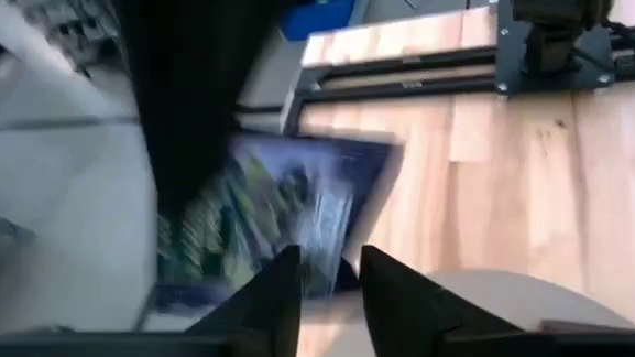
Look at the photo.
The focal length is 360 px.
- Range to the dark blue-green tea packet located at column 274, row 209?
1: 0.21 metres
2: 0.11 metres
- 2: 0.11 metres
- Is the robot's tool lined up with the dark blue-green tea packet located at column 274, row 209, allowing 0.04 metres of error?
1: Yes
2: No
- 1: Yes
